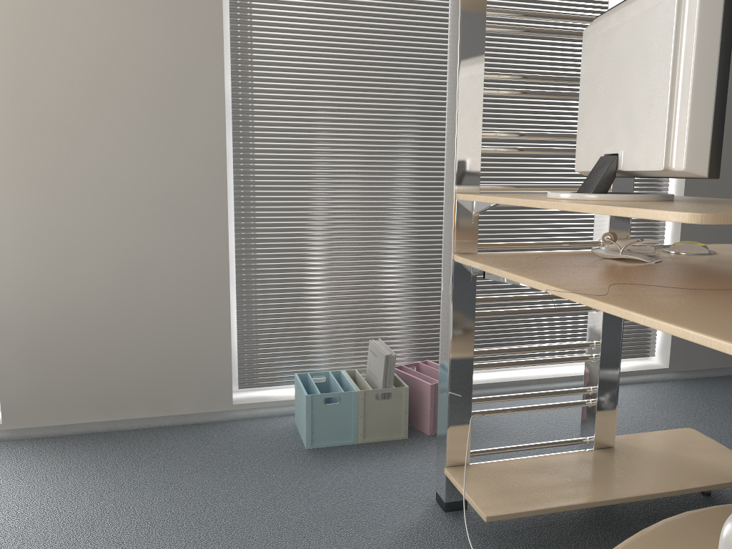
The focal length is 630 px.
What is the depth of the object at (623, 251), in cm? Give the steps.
Opposite edges: (591, 250), (661, 260)
Physical size ≈ 17.5 cm
Size in the image = √((661 - 591)² + (260 - 250)²) = 71 px
Distance = focal length × physical size / size in the image = 630 × 17.5 / 71 = 155.3 cm
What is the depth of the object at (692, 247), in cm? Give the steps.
Opposite edges: (663, 249), (715, 252)
Physical size ≈ 14.3 cm
Size in the image = √((715 - 663)² + (252 - 249)²) = 52 px
Distance = focal length × physical size / size in the image = 630 × 14.3 / 52 = 173.2 cm
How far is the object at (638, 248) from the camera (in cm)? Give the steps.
Opposite edges: (601, 247), (658, 251)
Physical size ≈ 15.0 cm
Size in the image = √((658 - 601)² + (251 - 247)²) = 57 px
Distance = focal length × physical size / size in the image = 630 × 15.0 / 57 = 165.8 cm
